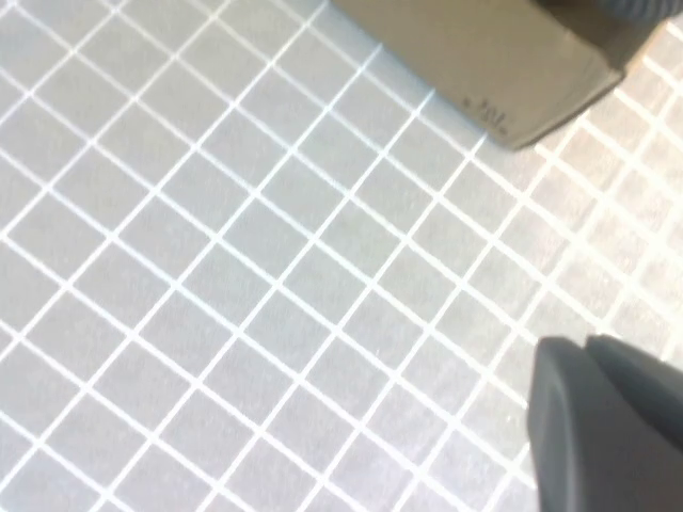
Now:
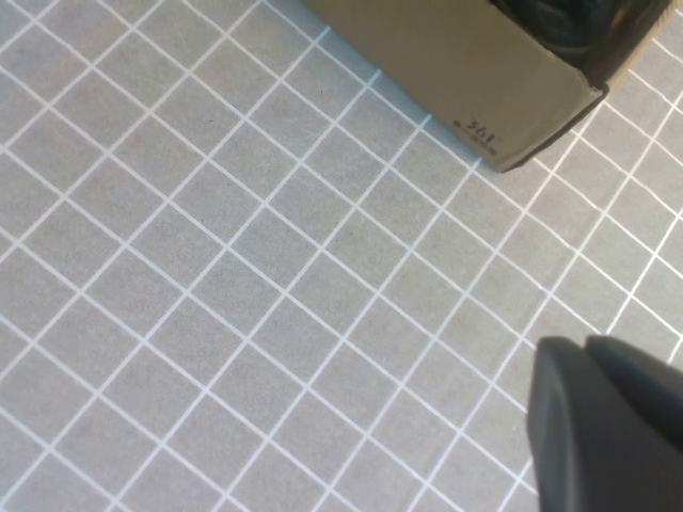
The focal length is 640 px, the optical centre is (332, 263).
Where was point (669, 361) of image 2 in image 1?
[667, 354]
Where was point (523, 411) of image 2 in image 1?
[518, 403]
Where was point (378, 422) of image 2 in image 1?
[372, 414]
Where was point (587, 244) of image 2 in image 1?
[586, 232]
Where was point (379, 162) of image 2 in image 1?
[373, 150]
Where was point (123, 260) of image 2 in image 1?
[109, 253]
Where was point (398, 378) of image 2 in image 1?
[392, 369]
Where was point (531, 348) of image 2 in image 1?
[529, 340]
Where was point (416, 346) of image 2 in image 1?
[411, 337]
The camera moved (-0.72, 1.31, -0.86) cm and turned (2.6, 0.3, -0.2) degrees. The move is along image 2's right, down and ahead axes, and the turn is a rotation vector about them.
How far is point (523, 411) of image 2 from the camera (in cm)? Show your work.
In image 1: (518, 403)
Lens distortion: small
With the camera's turn undone = (518, 403) rotated by (-2.6, -0.3, 0.2) degrees = (516, 434)
Parallax in y = 434 - 411 = 23 px
Pixels from centre = 434 - 263 = 171 px
Depth = (focal length * move down - pixels from centre * move ahead) / parallax = (640 * 1.31 - 171 * (-0.86)) / 23 = (838.4 - (-147.06)) / 23 = 985.46 / 23 = 42.8 cm
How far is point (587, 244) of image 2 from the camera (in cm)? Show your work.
In image 1: (586, 232)
Lens distortion: small
With the camera's turn undone = (586, 232) rotated by (-2.6, -0.3, 0.2) degrees = (582, 262)
Parallax in y = 262 - 244 = 18 px
Pixels from centre = 262 - 263 = -1 px
Depth = (focal length * move down - pixels from centre * move ahead) / parallax = (640 * 1.31 - (-1) * (-0.86)) / 18 = (838.4 - 0.86) / 18 = 837.54 / 18 = 46.5 cm
